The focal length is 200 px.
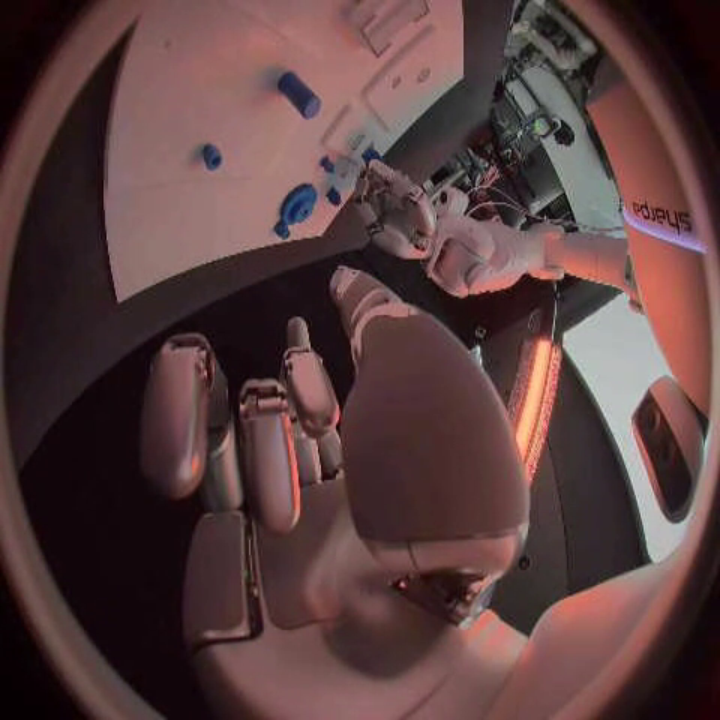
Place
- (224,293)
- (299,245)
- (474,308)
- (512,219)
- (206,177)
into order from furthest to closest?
1. (474,308)
2. (512,219)
3. (299,245)
4. (224,293)
5. (206,177)

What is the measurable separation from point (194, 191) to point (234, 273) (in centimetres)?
17.7

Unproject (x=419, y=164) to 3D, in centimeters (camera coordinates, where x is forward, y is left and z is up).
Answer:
(41.3, -16.6, 39.9)

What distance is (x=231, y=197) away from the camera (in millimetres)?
163

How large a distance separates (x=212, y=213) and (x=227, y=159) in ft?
0.186

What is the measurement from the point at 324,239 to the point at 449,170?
1424mm

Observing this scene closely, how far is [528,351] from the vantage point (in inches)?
17.87

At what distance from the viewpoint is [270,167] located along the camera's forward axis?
0.170 meters

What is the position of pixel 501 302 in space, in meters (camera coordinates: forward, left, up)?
(2.064, -1.800, 0.552)

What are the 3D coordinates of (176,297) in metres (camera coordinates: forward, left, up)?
(0.206, 0.241, 0.066)

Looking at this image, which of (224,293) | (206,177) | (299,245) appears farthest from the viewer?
(299,245)

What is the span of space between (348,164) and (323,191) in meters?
0.054

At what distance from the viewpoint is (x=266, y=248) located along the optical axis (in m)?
0.305

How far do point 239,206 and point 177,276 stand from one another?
0.104m

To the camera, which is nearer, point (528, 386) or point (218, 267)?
point (218, 267)

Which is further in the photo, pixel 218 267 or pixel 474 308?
pixel 474 308

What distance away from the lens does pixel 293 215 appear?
25.6 cm

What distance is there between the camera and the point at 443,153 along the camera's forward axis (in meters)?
0.427

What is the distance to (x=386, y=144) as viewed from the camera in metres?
0.264

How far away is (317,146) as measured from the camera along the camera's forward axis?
189 mm

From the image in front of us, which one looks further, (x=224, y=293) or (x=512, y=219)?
(x=512, y=219)

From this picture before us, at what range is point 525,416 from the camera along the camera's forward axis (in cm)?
38.8

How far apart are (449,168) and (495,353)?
5.547 feet
